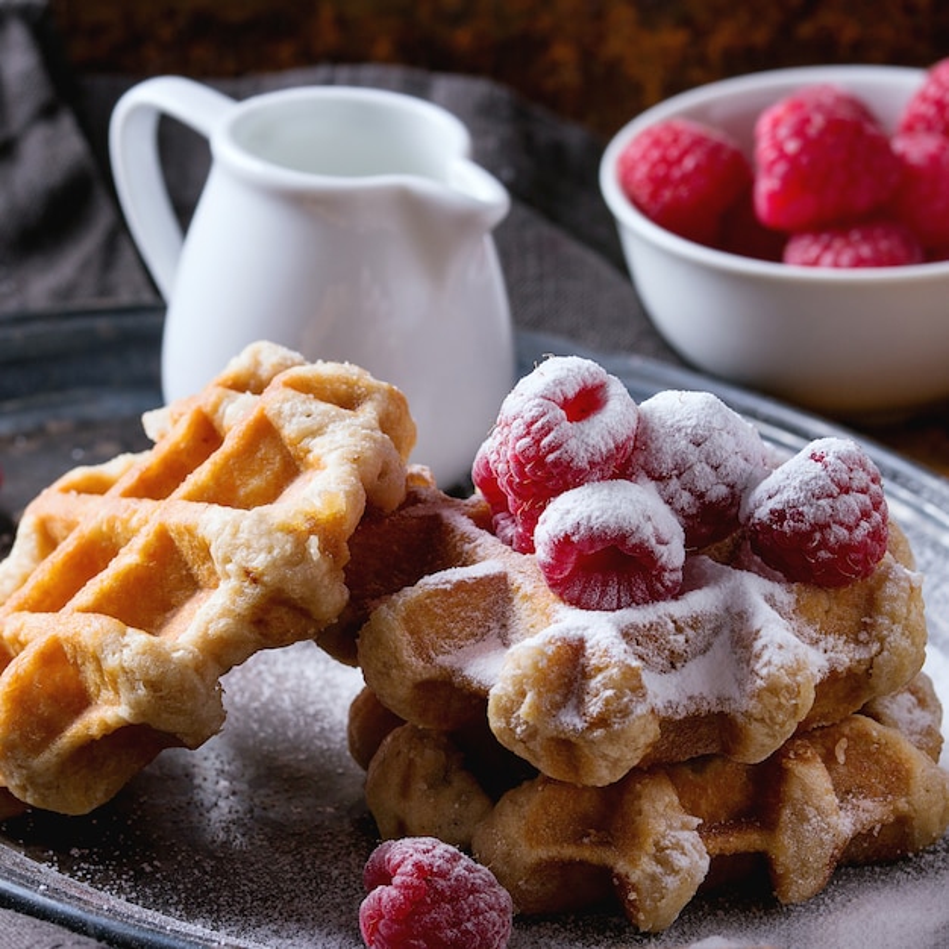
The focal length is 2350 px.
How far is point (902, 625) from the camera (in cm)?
35.8
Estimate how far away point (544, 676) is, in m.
0.341
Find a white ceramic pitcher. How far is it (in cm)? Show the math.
Pixel: (328, 246)
Edge pixels: (115, 112), (513, 361)
Span in the image = √((513 − 115)² + (361 − 112)²) = 469 px
Actual span ≈ 9.2 cm
Distance from the camera = focal length × actual span / span in the image = 2350 × 9.2 / 469 = 46.1 cm
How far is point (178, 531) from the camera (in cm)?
36.2
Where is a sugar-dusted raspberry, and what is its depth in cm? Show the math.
Pixel: (557, 437)
Edge pixels: (502, 516), (608, 373)
Span in the image = √((608 − 502)² + (516 − 373)²) = 178 px
Actual span ≈ 2.7 cm
Distance from the camera = focal length × actual span / span in the image = 2350 × 2.7 / 178 = 35.6 cm
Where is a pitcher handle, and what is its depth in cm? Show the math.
Pixel: (147, 162)
Edge pixels: (162, 296), (165, 76)
Span in the image = √((165 − 162)² + (296 − 76)²) = 220 px
Actual span ≈ 4.7 cm
Distance from the camera = focal length × actual span / span in the image = 2350 × 4.7 / 220 = 50.2 cm
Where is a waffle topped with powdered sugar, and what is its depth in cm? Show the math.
Pixel: (634, 585)
Edge pixels: (352, 590), (920, 581)
Span in the image = √((920 − 352)² + (590 − 581)²) = 568 px
Actual span ≈ 8.6 cm
Distance from the camera = focal length × actual span / span in the image = 2350 × 8.6 / 568 = 35.6 cm
